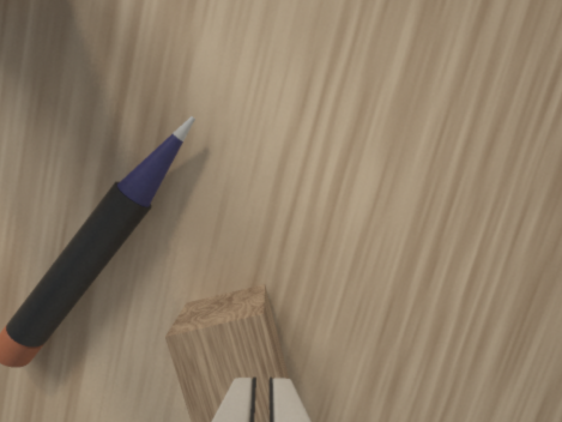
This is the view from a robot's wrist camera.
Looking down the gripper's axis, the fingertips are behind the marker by 0.033m.
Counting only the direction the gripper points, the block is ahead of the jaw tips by 0.015m.
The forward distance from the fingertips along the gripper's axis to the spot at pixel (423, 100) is 0.048m.
